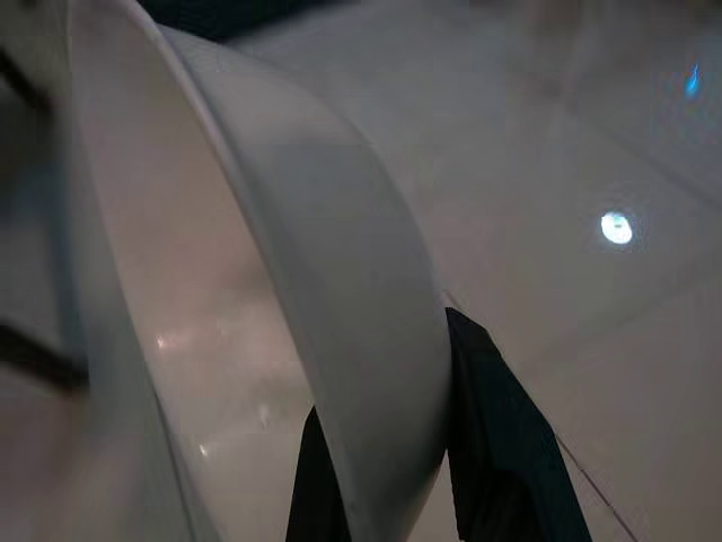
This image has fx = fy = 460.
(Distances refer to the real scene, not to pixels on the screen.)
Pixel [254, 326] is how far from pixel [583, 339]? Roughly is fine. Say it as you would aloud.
Seventy-nine centimetres.

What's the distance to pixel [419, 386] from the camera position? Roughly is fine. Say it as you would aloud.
Seven centimetres.

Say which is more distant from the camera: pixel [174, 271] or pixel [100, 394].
Pixel [100, 394].

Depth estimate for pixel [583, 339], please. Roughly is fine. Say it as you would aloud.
Eighty-three centimetres.

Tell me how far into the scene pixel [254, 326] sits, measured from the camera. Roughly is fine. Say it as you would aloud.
Twenty centimetres.

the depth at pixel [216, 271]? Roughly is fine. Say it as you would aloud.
Nineteen centimetres.

